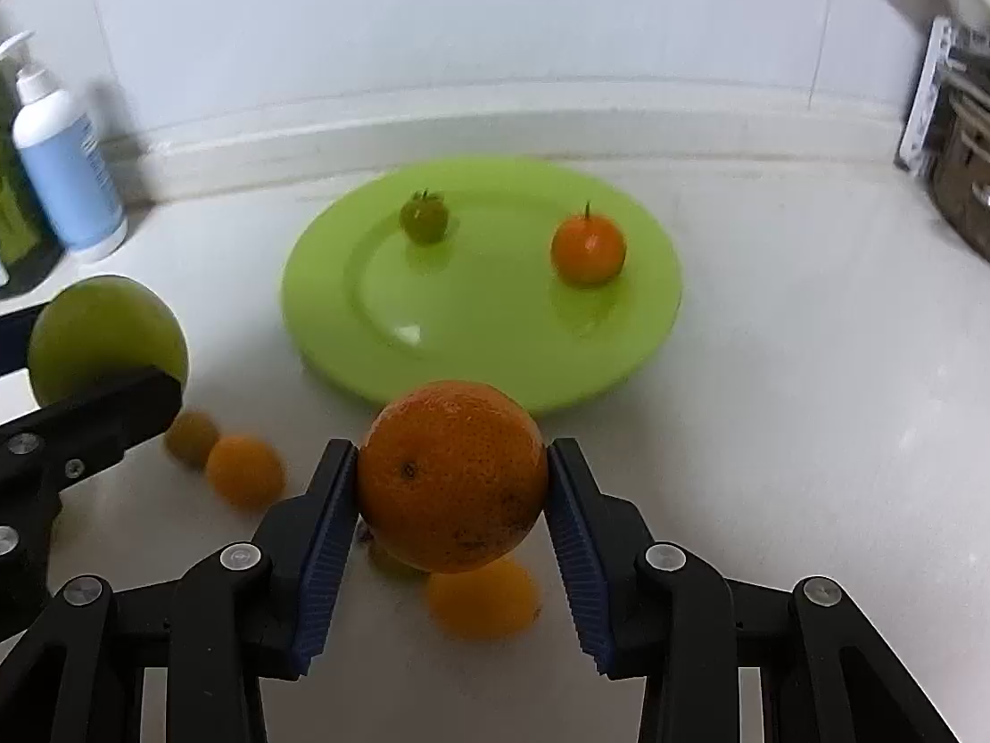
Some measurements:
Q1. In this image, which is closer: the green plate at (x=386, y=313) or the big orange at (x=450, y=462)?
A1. The big orange.

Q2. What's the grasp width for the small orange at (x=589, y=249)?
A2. Roughly 4.1cm.

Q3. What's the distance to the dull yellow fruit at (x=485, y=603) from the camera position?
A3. Roughly 16.3cm.

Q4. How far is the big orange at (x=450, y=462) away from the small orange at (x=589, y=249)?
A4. Roughly 20.5cm.

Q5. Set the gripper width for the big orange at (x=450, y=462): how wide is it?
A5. Roughly 3.9cm.

